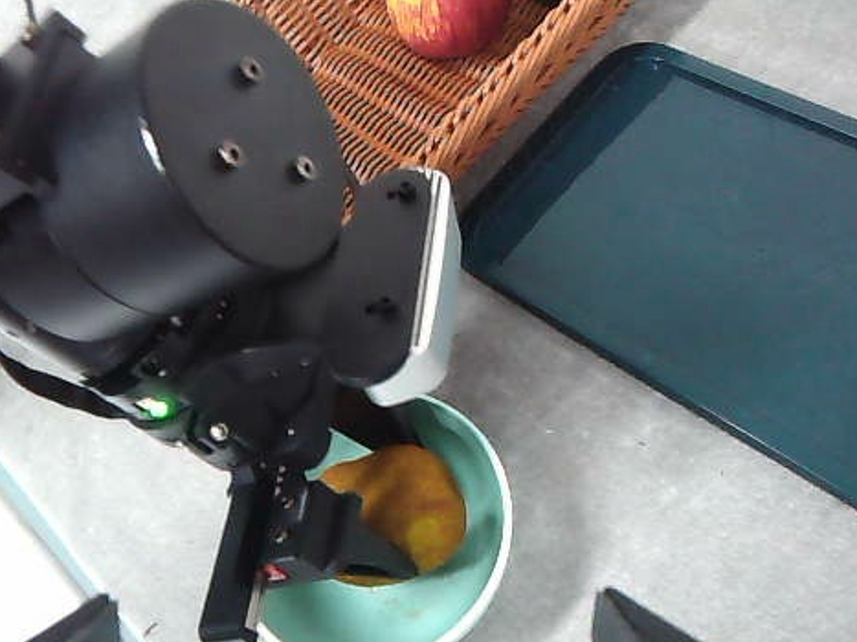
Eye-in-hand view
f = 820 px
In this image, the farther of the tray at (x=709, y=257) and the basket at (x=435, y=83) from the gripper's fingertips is the basket.
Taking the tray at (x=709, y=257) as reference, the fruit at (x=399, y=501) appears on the left side in the photo.
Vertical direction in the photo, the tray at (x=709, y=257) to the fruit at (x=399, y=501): down.
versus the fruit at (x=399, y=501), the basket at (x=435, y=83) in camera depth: farther
